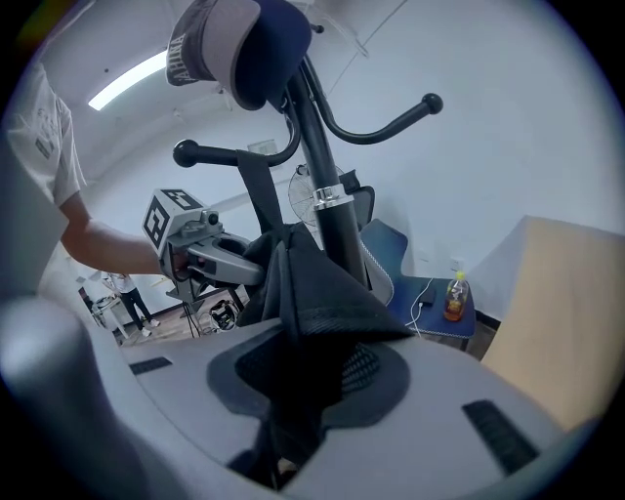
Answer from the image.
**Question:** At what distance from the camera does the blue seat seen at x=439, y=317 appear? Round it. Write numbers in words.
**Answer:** Forty-six centimetres.

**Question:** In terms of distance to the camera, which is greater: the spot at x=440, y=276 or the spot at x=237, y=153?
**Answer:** The spot at x=440, y=276.

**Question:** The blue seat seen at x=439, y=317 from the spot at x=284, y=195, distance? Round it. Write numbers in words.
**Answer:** Two hundred forty-eight centimetres.

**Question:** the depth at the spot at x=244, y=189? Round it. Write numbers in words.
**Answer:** Two hundred eighteen centimetres.

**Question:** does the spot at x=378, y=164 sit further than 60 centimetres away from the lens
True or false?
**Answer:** True.

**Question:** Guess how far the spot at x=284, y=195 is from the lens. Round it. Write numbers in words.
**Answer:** Two hundred forty-one centimetres.

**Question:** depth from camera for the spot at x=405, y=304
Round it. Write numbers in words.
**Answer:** Sixty centimetres.

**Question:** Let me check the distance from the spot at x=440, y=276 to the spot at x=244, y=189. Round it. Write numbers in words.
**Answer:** Two hundred seventy centimetres.

